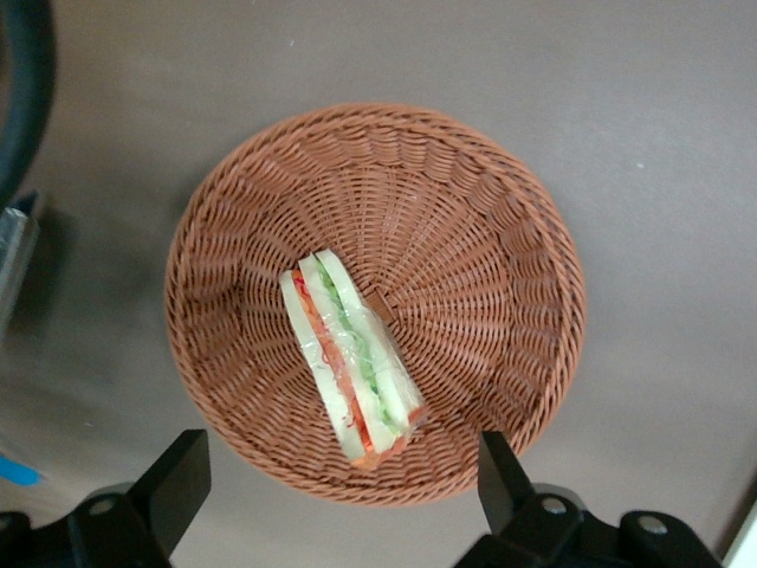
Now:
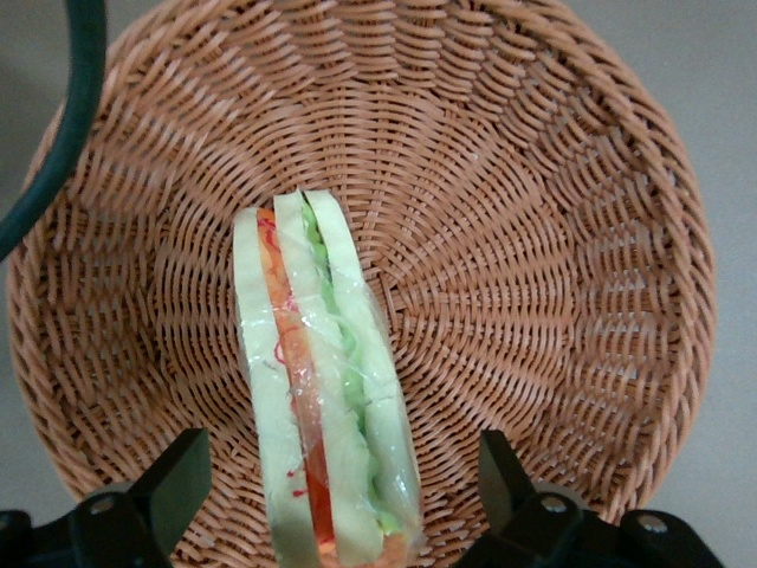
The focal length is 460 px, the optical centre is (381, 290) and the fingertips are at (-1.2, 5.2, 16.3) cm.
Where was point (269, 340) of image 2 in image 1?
[317, 352]
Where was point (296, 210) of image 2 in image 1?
[313, 268]
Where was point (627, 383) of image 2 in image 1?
[534, 368]
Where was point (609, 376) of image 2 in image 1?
[527, 362]
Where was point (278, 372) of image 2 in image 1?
[326, 369]
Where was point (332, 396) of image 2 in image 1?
[356, 375]
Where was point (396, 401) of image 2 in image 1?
[390, 370]
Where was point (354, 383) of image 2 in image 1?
[366, 365]
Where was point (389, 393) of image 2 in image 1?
[385, 366]
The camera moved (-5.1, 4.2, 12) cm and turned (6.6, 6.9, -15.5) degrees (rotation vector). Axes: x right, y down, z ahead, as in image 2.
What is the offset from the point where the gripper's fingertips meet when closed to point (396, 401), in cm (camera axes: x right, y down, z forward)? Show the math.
Match in image 1: (390, 370)
Lens distortion: small
Without the rotation = (390, 370) rotated by (-6.6, -6.9, 15.5) degrees = (305, 418)
Disparity in x = 305 - 396 = -91 px
Pixels from centre = 305 - 381 = -76 px
Depth = (focal length * move right - pixels from centre * move ahead) / disparity = (460 * (-5.1) - (-76) * 12) / (-91) = (-2346 - (-912)) / (-91) = -1434 / (-91) = 15.8 cm
Right of the camera = (x - centre x) * depth / focal length = (396 - 381) * 15.8 / 460 = 0.5 cm
Down from the camera = (y - centre y) * depth / focal length = (401 - 290) * 15.8 / 460 = 3.8 cm
Offset = (right, down, depth) - fingertips = (0.5, 3.8, 15.8) - (-1.2, 5.2, 16.3) = (1.7, -1.4, -0.5) cm
Between the fingers? maybe
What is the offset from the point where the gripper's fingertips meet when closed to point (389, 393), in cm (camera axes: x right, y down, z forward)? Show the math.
Match in image 1: (385, 366)
Lens distortion: small
Without the rotation = (385, 366) rotated by (-6.6, -6.9, 15.5) degrees = (301, 413)
Disparity in x = 301 - 389 = -88 px
Pixels from centre = 301 - 381 = -80 px
Depth = (focal length * move right - pixels from centre * move ahead) / disparity = (460 * (-5.1) - (-80) * 12) / (-88) = (-2346 - (-960)) / (-88) = -1386 / (-88) = 15.8 cm
Right of the camera = (x - centre x) * depth / focal length = (389 - 381) * 15.8 / 460 = 0.3 cm
Down from the camera = (y - centre y) * depth / focal length = (393 - 290) * 15.8 / 460 = 3.5 cm
Offset = (right, down, depth) - fingertips = (0.3, 3.5, 15.8) - (-1.2, 5.2, 16.3) = (1.5, -1.7, -0.5) cm
Between the fingers? maybe
